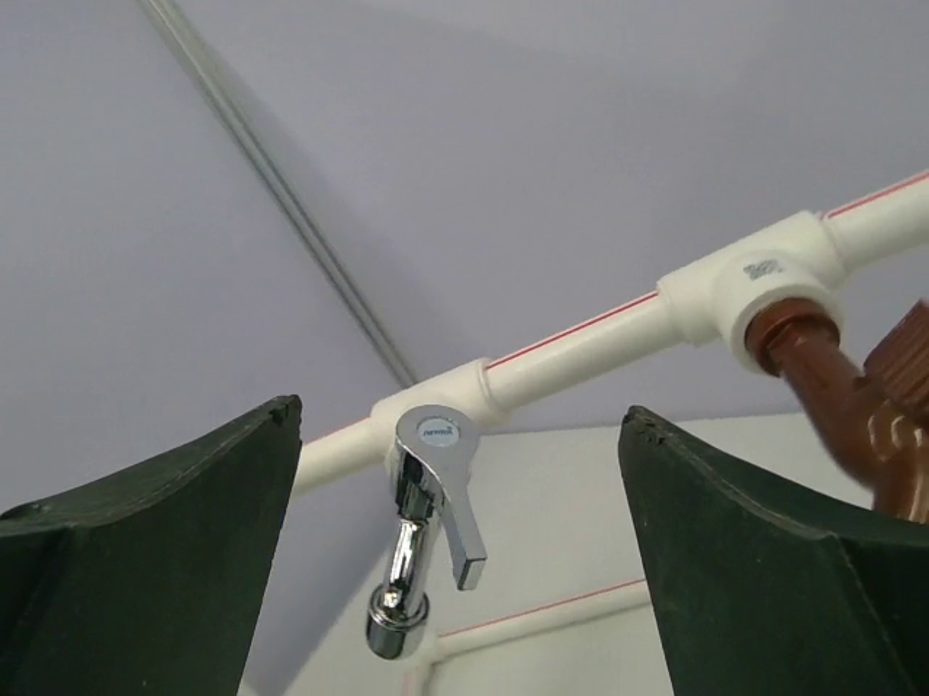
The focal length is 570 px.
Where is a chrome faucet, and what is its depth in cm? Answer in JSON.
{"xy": [437, 441], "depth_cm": 19.5}
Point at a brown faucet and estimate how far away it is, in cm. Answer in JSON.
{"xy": [868, 413], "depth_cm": 14.3}
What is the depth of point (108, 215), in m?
0.736
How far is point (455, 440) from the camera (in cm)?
19.7
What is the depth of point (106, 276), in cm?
72.5
